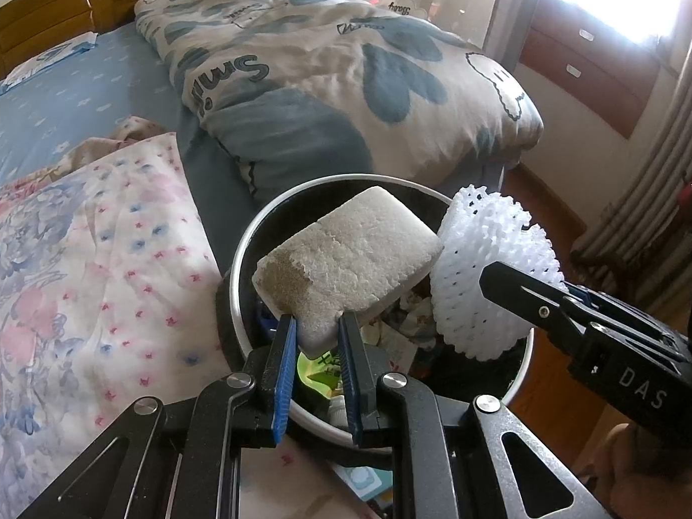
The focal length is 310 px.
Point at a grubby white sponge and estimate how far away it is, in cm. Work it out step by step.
Position in the image: (369, 251)
Edge pixels: (316, 221), (381, 311)
Span in the image = √((381 − 316)² + (311 − 221)²) = 111 px
Real span ≈ 5.0 cm
Depth = focal length × real span ÷ span in the image = 310 × 5.0 ÷ 111 = 14.0 cm
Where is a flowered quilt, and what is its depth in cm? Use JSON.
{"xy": [72, 305], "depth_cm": 17.6}
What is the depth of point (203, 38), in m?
0.57
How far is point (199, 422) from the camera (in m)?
0.06
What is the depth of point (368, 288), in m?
0.12
